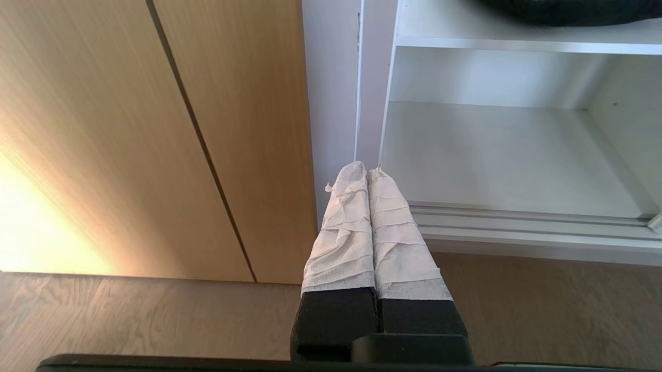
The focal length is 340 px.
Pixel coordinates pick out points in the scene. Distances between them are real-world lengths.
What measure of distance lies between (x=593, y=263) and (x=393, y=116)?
0.72 m

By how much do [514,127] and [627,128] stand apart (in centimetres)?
30.6

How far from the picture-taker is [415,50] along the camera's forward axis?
1.10 metres

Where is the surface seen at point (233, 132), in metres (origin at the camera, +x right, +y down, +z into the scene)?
(-0.144, -0.079, 0.476)

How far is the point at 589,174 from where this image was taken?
101.1 cm

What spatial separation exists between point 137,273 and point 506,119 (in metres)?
1.25

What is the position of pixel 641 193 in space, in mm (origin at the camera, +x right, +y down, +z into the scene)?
(862, 17, 942)

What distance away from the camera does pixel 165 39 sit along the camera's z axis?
1.232 ft

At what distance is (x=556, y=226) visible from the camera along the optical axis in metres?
0.89

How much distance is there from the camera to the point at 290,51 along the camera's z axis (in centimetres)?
38.5

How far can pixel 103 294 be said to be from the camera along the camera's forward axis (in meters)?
0.84

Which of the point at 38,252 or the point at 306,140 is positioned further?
the point at 38,252

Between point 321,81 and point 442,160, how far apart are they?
0.62 m

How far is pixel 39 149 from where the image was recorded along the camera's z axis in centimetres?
51.6

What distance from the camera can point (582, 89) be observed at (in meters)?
1.18

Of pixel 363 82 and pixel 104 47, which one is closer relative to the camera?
pixel 104 47

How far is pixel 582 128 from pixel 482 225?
619 mm

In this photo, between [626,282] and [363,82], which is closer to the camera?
[363,82]

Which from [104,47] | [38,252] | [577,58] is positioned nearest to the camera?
[104,47]

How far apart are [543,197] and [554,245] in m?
0.15

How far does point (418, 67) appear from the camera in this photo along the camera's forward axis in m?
1.15

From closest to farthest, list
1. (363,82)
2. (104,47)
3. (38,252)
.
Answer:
(104,47) < (363,82) < (38,252)

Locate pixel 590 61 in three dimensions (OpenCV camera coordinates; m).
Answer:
(0.813, -0.404, 1.066)
